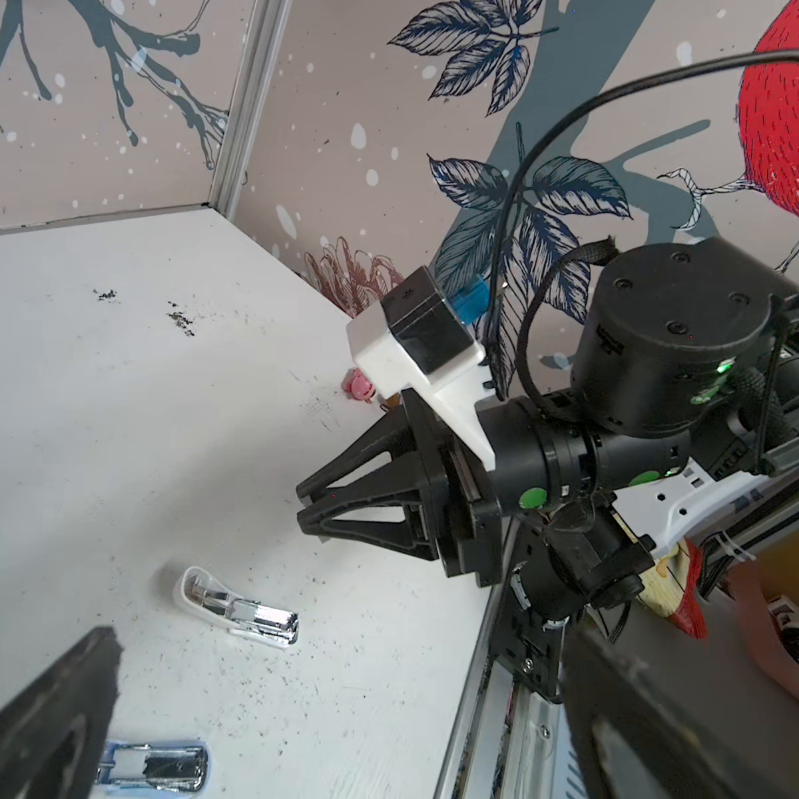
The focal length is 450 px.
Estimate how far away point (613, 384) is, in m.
0.192
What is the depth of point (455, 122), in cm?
63.8
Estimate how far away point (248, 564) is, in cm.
40.1
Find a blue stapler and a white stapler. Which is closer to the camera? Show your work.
Blue stapler: at (155, 764), depth ≈ 27.4 cm
White stapler: at (238, 608), depth ≈ 35.9 cm
Compare the depths: 27.4 < 35.9
Answer: blue stapler
